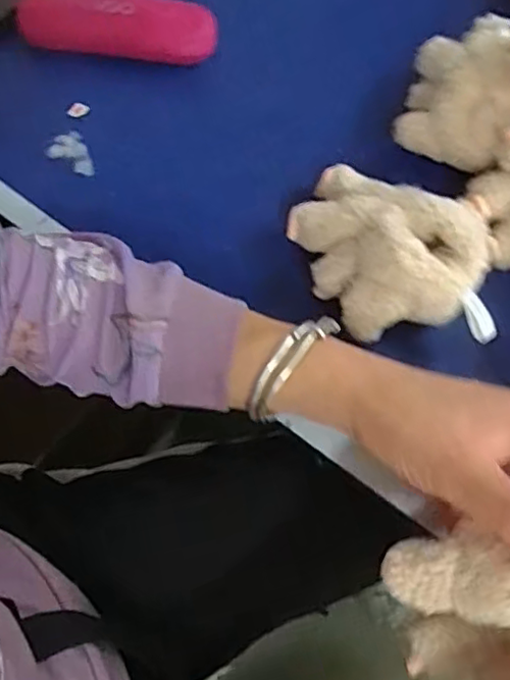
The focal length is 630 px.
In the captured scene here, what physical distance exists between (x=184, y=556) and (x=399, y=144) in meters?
0.33

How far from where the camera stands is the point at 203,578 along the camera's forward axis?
443 mm

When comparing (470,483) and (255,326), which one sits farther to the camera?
(255,326)

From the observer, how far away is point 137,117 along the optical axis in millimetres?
465

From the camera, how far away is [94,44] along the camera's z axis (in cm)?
46.5

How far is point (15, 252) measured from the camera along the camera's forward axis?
0.34 m

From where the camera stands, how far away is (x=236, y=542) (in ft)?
1.48

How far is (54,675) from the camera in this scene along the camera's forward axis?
1.208 ft

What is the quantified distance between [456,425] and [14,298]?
0.771ft

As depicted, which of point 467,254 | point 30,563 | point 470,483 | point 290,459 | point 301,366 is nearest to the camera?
point 470,483

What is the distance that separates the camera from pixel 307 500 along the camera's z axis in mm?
450

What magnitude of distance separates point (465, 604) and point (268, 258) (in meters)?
0.23

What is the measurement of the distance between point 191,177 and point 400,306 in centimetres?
17.9

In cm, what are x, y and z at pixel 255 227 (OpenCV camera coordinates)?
(0.0, -7.9, 44.1)

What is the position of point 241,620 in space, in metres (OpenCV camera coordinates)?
(-0.011, 0.207, 0.483)

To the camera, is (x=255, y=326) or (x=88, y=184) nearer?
(x=255, y=326)

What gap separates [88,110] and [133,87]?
3.9 cm

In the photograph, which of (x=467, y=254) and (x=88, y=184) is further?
(x=88, y=184)

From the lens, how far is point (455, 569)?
29.3cm

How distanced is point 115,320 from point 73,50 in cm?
25.9

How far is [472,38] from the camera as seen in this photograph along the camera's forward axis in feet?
1.43

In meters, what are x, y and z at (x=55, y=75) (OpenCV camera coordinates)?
(-0.152, -0.201, 0.463)

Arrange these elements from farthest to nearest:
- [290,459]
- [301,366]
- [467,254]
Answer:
1. [290,459]
2. [467,254]
3. [301,366]
